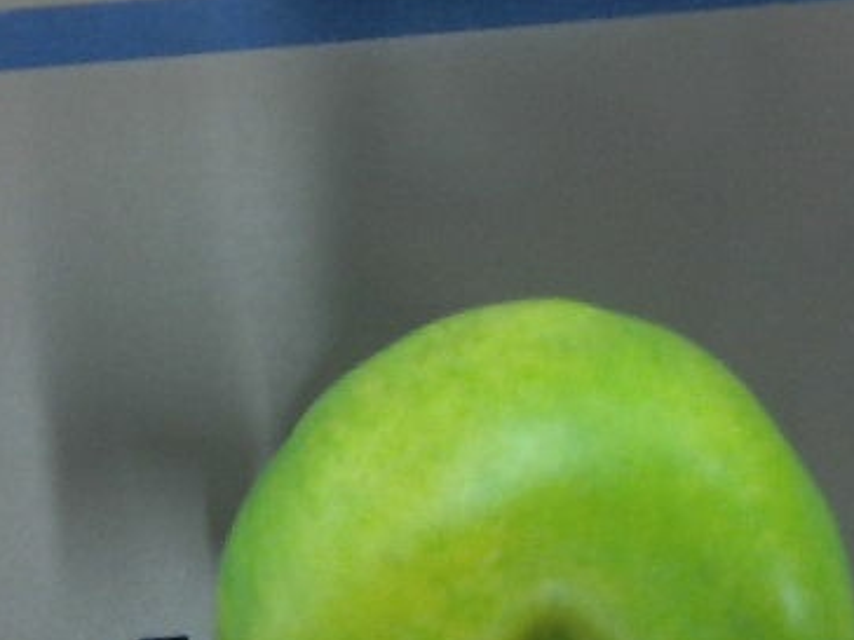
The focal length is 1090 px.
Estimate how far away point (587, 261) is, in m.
0.18
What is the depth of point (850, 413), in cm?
18.4
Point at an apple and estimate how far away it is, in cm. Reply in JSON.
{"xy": [533, 568], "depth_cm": 12.4}
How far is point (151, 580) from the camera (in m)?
0.18
